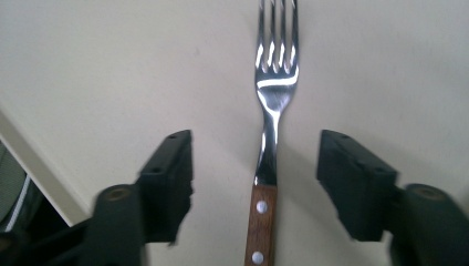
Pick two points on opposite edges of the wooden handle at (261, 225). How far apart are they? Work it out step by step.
Physical span ≈ 1.4 cm
Opposite edges: (248, 225), (273, 226)
Span in the image = √((273 - 248)² + (226 - 225)²) = 25 px
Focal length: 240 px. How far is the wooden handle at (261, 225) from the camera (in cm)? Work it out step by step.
Depth = focal length · physical span / span in the image = 240 · 1.4 / 25 = 13.4 cm
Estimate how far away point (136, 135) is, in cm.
16.4
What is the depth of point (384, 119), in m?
0.125
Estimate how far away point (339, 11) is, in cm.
13.3
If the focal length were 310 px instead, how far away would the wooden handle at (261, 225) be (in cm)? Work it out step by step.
Depth = focal length · physical span / span in the image = 310 · 1.4 / 25 = 17.4 cm
